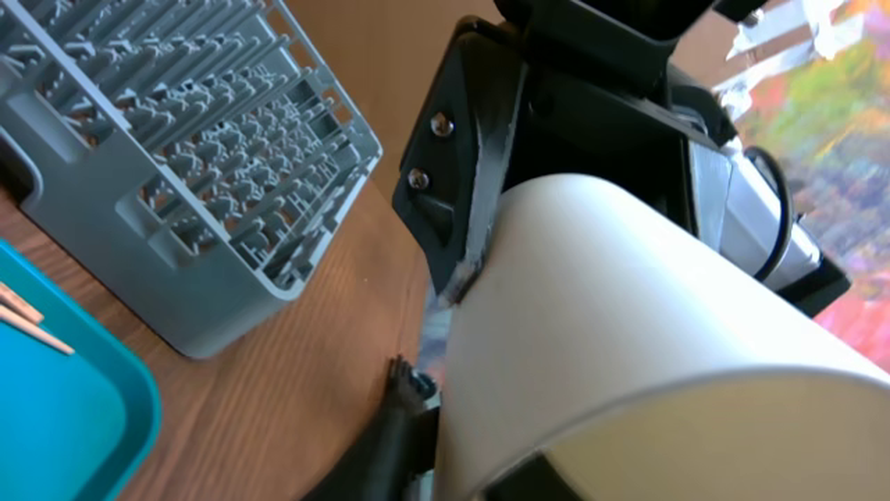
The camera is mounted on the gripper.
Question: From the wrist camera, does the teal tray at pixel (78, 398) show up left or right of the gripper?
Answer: Left, no doubt.

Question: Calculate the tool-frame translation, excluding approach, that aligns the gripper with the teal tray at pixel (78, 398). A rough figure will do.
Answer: Move 9 inches to the left and 5 inches down.

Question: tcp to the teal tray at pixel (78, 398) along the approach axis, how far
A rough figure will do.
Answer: The teal tray at pixel (78, 398): 6 inches.

